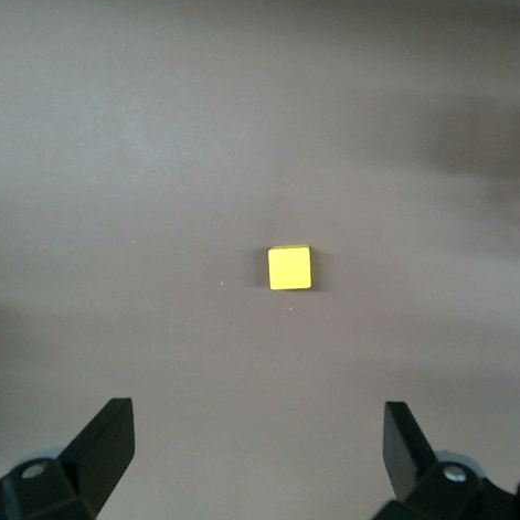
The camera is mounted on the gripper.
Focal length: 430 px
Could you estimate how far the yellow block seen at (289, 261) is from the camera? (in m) I'd estimate 0.515 metres.
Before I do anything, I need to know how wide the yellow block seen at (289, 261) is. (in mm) Approximately 49 millimetres.
